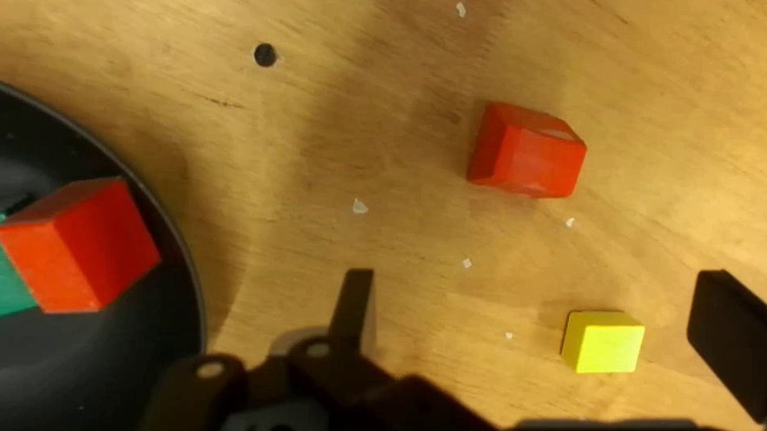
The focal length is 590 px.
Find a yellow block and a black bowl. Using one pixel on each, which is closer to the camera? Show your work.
Yellow block: at (603, 343), depth ≈ 31.1 cm
Black bowl: at (23, 416), depth ≈ 24.5 cm
Compare the depths: 24.5 < 31.1
Closer to the camera: black bowl
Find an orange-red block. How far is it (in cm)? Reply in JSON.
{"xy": [79, 248], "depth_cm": 20.5}
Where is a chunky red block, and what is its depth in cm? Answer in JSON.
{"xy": [531, 160], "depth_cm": 25.4}
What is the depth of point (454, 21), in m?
0.26
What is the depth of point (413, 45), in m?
0.26
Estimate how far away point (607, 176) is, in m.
0.30
